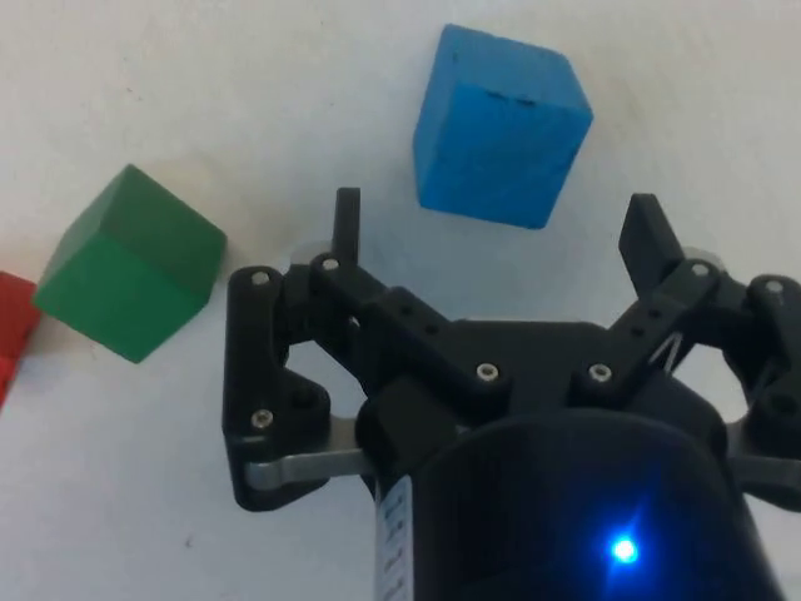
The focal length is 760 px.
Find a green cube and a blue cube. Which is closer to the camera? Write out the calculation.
Green cube: at (129, 264), depth ≈ 28.8 cm
Blue cube: at (501, 125), depth ≈ 25.4 cm
Depths: 25.4 < 28.8
Answer: blue cube
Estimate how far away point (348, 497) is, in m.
0.472
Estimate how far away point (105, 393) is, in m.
0.403
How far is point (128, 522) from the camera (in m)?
0.479
